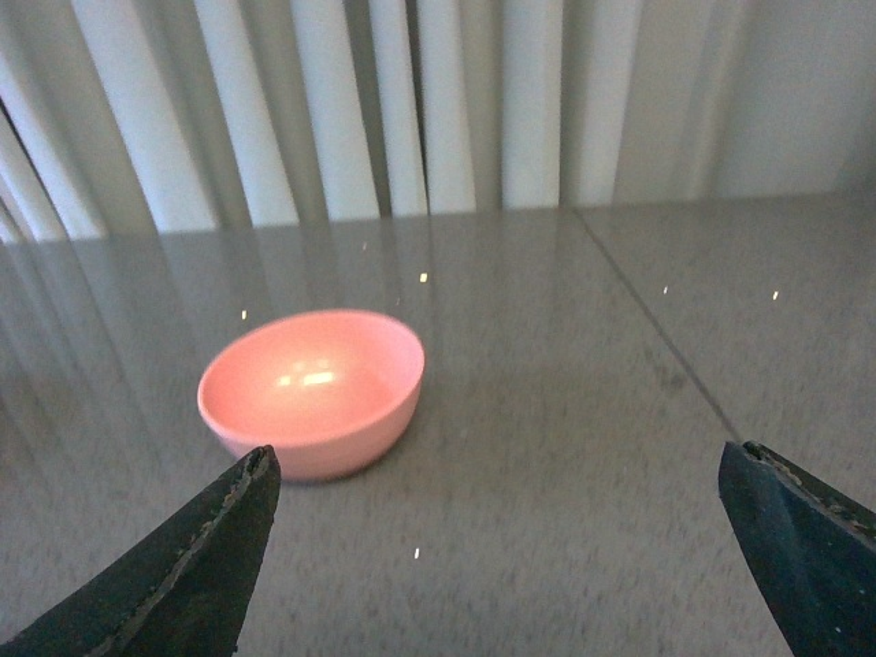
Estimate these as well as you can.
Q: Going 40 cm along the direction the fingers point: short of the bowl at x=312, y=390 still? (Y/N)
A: N
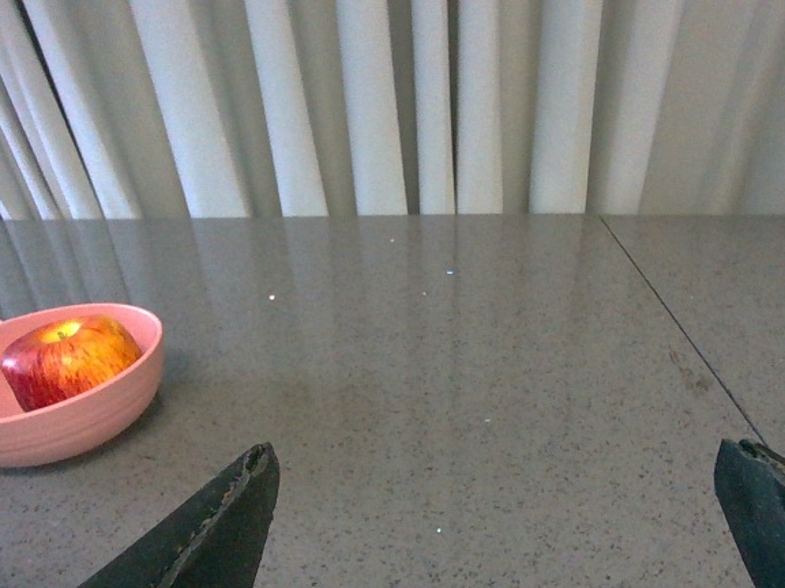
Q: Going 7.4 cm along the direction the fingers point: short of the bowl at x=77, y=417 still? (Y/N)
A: Y
